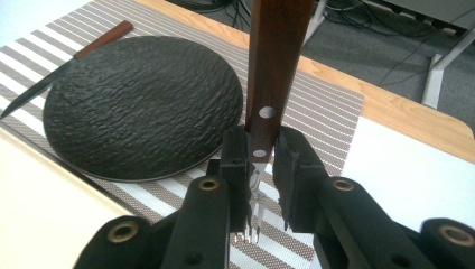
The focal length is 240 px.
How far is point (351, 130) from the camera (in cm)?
29.6
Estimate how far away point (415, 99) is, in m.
1.256
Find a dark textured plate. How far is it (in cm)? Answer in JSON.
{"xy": [143, 103], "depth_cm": 27.8}
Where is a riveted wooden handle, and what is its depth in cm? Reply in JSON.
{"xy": [124, 27], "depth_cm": 35.3}
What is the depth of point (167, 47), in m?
0.320
